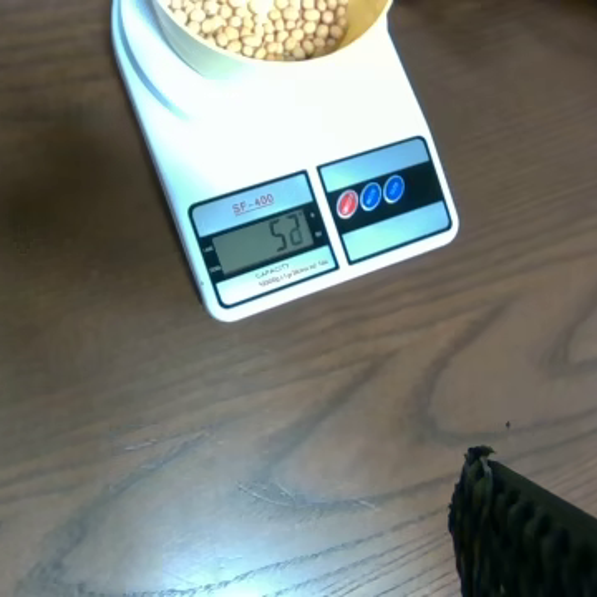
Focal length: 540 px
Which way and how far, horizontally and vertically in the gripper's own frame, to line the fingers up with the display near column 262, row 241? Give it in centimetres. right by 2.2 and down by 2.3
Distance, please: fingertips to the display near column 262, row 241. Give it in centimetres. 19.3
